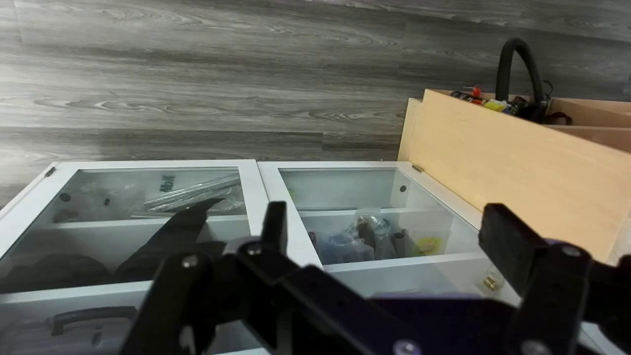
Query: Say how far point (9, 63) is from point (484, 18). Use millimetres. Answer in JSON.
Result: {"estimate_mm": 1615}
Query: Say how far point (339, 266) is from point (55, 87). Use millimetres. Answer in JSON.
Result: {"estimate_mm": 1021}
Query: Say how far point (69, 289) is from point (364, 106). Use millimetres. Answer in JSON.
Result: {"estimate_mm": 1104}
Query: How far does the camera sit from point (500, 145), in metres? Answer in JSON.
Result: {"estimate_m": 1.014}
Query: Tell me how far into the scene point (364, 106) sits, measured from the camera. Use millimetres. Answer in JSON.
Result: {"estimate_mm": 1424}
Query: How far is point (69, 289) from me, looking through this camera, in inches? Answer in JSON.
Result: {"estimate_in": 26.9}
